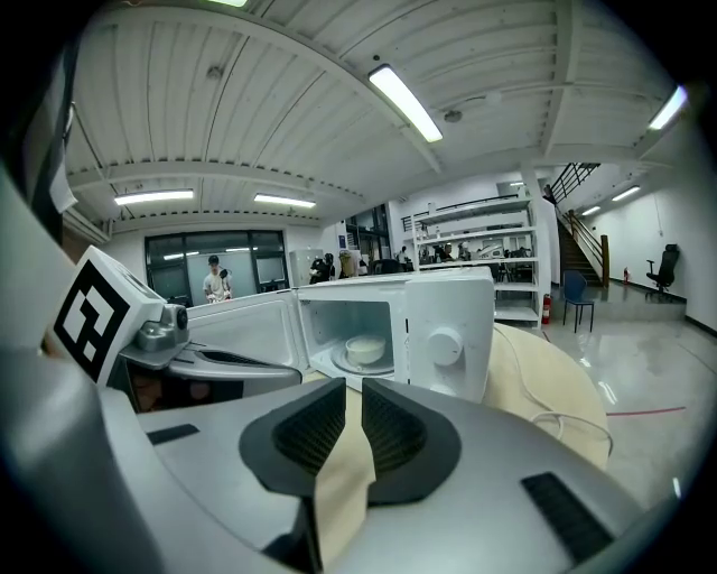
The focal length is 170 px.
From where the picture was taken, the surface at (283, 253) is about 469cm away.
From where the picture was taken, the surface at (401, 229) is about 525cm away.
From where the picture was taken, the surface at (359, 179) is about 300cm away.
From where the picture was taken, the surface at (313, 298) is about 41cm away.
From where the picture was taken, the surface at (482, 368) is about 15cm away.
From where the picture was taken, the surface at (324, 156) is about 214cm away.
